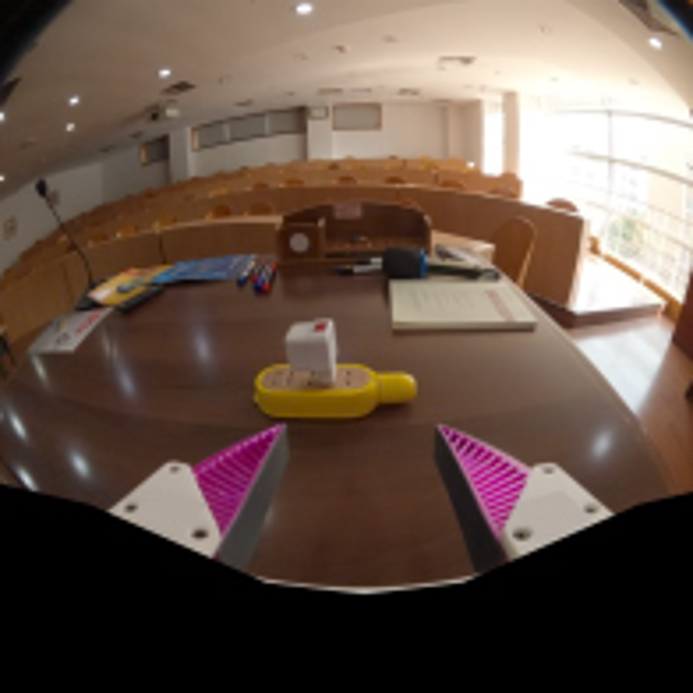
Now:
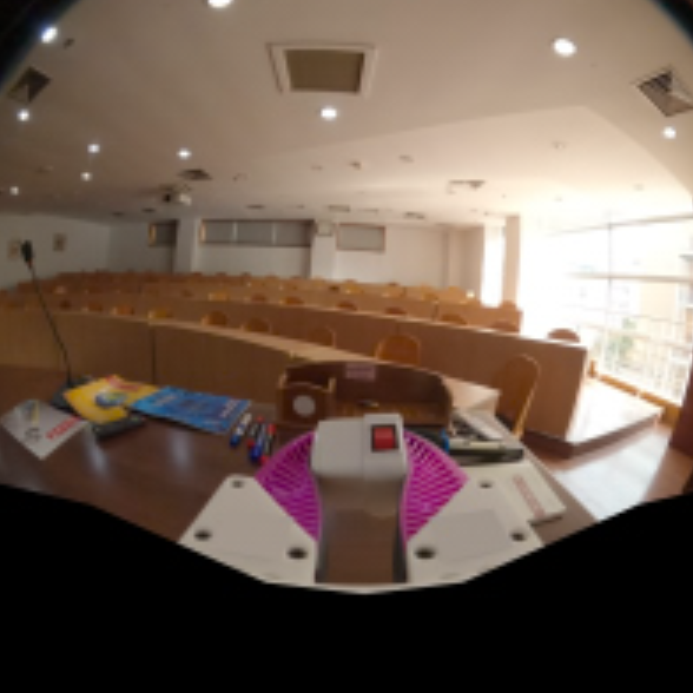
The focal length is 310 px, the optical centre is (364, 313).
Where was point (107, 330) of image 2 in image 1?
[116, 253]
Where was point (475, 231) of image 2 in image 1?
[473, 106]
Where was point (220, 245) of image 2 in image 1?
[215, 147]
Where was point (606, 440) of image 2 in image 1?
[608, 317]
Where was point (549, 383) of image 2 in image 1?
[549, 249]
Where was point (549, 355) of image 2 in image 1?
[546, 220]
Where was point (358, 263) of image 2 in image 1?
[356, 140]
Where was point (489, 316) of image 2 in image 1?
[489, 184]
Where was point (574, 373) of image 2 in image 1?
[572, 240]
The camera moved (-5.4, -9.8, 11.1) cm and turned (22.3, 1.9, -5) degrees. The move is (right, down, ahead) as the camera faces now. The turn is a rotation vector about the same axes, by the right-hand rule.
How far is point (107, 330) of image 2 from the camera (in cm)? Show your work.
In image 1: (116, 253)
Lens distortion: too large to triangulate
Depth by eye ~ 245.1 cm
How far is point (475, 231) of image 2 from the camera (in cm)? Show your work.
In image 1: (473, 106)
Lens distortion: too large to triangulate
Depth by eye ~ 671.3 cm
